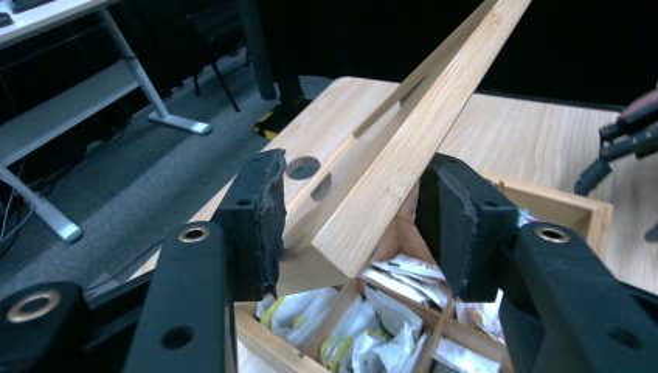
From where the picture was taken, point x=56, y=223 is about 146.9 cm away.
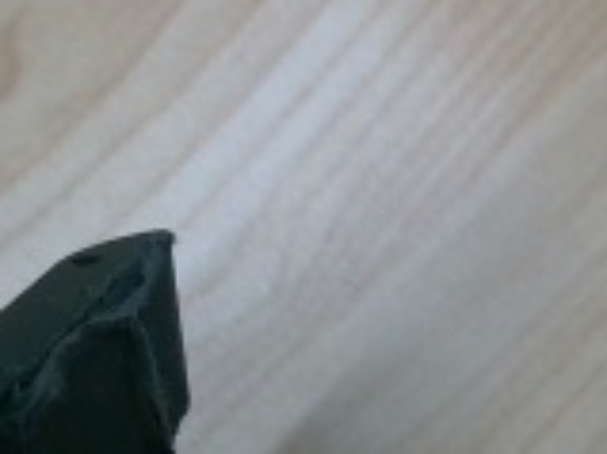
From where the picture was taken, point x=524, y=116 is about 14.0 cm away.
